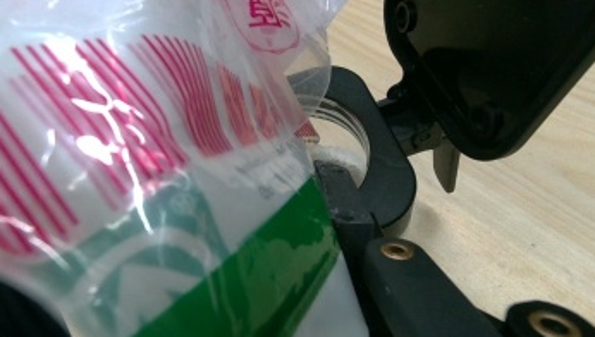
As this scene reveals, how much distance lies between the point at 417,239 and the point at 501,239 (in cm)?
3.8

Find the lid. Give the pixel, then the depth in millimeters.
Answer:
(497,47), 91 millimeters

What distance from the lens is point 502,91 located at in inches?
3.63

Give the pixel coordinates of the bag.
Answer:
(128, 176)

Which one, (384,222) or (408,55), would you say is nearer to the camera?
(384,222)

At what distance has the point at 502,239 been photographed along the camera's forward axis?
0.182 meters

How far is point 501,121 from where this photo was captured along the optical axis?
94 millimetres

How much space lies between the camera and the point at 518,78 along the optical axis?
87mm

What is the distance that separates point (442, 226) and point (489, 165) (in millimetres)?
44

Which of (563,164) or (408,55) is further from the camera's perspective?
(563,164)

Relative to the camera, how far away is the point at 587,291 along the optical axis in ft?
0.543

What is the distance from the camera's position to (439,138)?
0.126 metres

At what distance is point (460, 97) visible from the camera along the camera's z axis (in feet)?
0.361

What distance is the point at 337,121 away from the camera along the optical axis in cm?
14.4

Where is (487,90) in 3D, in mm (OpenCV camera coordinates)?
(48, -20, 98)

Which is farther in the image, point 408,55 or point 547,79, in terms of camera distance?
point 408,55

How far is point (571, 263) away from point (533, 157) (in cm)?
5.7

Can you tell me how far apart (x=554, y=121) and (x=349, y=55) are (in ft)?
0.427

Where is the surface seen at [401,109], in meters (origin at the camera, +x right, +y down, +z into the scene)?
(0.036, -0.021, 0.133)
